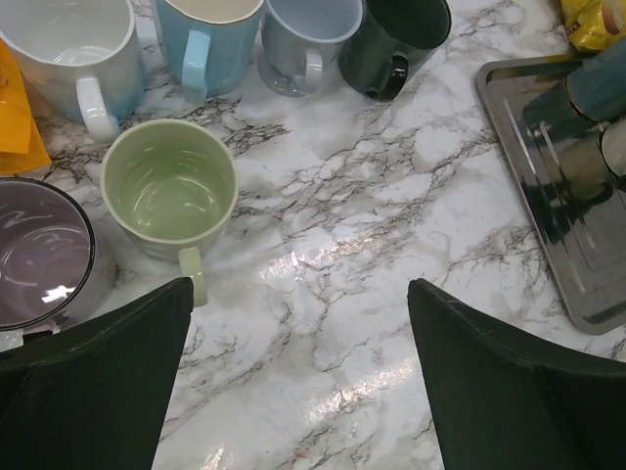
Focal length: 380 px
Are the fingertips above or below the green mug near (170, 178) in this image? below
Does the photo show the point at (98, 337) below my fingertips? yes
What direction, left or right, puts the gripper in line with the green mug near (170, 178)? left
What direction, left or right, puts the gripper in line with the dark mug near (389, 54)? right
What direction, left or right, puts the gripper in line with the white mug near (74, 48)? left
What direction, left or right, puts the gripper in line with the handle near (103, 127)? left
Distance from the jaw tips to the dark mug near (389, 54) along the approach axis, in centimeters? 27.4 centimeters
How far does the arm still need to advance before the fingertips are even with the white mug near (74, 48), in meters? 0.260 meters
